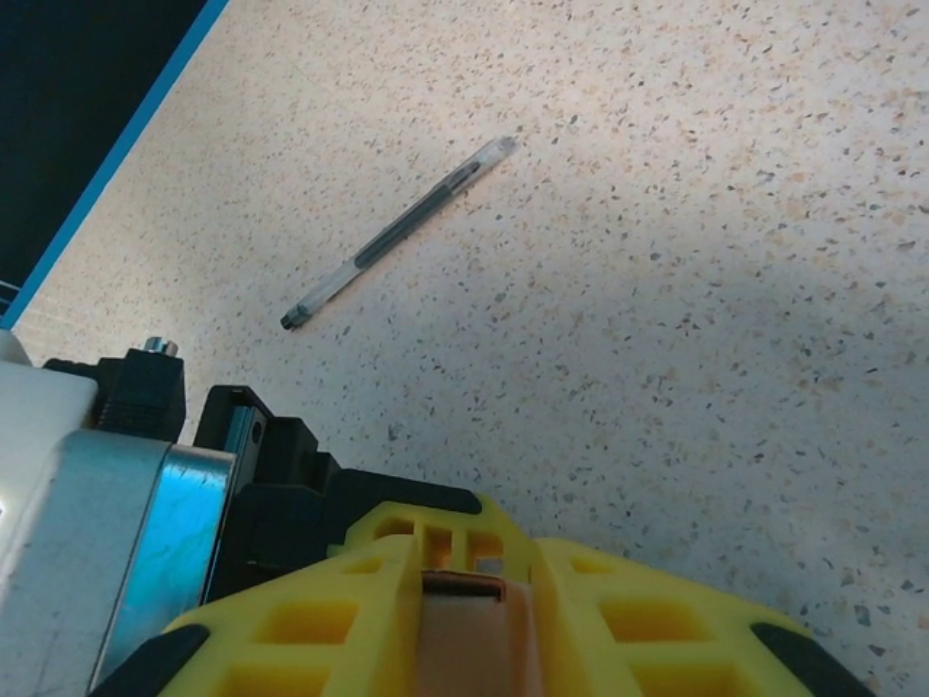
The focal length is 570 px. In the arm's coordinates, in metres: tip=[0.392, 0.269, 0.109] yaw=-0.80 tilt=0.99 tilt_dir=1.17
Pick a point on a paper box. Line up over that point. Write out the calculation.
Paper box: at (462, 593)
Going straight down, the gripper lands at: (642, 581)
Offset right in the picture ~ -0.006 m
Offset up in the picture ~ -0.004 m
Picture right, in the arm's axes = (cos(yaw), sin(yaw)) = (cos(-0.80), sin(-0.80)) = (0.697, -0.717)
Picture up, in the arm's axes = (-sin(yaw), cos(yaw)) = (0.717, 0.697)
Move = offset right * picture right + offset up * picture up = -0.006 * (0.697, -0.717) + (-0.004) * (0.717, 0.697) = (-0.007, 0.002) m
Target = tip + move = (0.392, 0.269) + (-0.007, 0.002) = (0.385, 0.271) m
Distance to move = sqrt((-0.007)**2 + 0.002**2) = 0.007 m
Lined up before the move (within 0.02 m)? 0.007 < 0.02, so yes
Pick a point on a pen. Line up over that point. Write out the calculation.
Pen: at (399, 230)
Going straight down, the gripper lands at: (642, 581)
Offset right in the picture ~ -0.092 m
Offset up in the picture ~ 0.158 m
Picture right, in the arm's axes = (cos(yaw), sin(yaw)) = (cos(-0.80), sin(-0.80)) = (0.697, -0.717)
Picture up, in the arm's axes = (-sin(yaw), cos(yaw)) = (0.717, 0.697)
Move = offset right * picture right + offset up * picture up = -0.092 * (0.697, -0.717) + 0.158 * (0.717, 0.697) = (0.049, 0.176) m
Target = tip + move = (0.392, 0.269) + (0.049, 0.176) = (0.441, 0.445) m
Distance to move = sqrt(0.049**2 + 0.176**2) = 0.183 m
Lined up before the move (within 0.02 m)? 0.183 >= 0.02, so no
